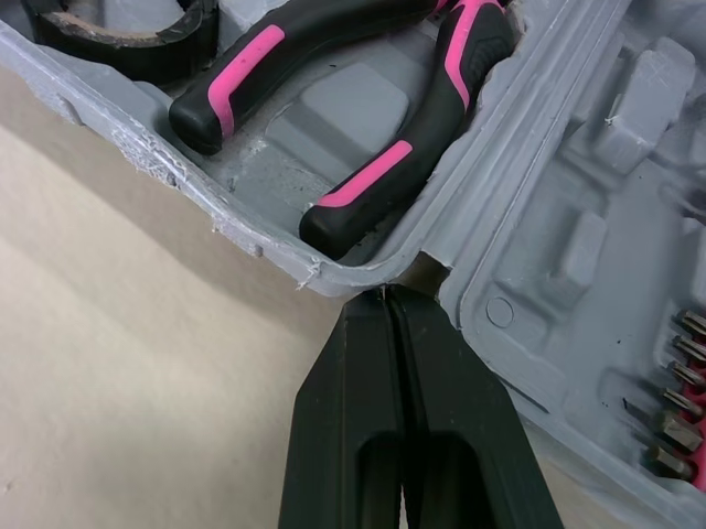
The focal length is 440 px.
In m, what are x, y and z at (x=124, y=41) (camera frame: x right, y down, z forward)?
(-0.049, -0.049, 0.094)

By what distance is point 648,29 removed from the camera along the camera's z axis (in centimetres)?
16.0

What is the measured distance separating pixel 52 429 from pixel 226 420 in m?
0.04

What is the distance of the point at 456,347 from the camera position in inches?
2.70

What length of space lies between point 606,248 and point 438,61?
7.1 cm

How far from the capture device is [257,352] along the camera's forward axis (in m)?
0.10

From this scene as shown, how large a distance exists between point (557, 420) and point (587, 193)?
0.07m

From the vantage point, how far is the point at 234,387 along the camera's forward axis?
0.329 ft

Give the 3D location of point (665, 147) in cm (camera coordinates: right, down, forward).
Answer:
(10.6, -4.0, 14.3)

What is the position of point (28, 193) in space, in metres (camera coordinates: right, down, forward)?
(-0.080, -0.018, 0.107)

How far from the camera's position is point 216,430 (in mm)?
96

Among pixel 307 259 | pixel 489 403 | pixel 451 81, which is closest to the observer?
pixel 489 403

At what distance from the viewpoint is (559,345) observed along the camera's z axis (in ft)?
0.35

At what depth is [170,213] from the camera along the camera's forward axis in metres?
0.11

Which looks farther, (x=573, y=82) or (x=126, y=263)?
(x=573, y=82)

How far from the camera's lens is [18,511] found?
0.08 m

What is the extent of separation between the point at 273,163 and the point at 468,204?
0.05 meters

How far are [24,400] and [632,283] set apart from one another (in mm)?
155

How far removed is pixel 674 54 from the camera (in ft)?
0.48

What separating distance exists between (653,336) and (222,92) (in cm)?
12.8

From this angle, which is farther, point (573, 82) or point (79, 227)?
point (573, 82)

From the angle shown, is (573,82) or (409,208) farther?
(573,82)

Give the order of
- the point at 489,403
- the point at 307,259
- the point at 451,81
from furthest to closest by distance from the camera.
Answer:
the point at 451,81 > the point at 307,259 > the point at 489,403
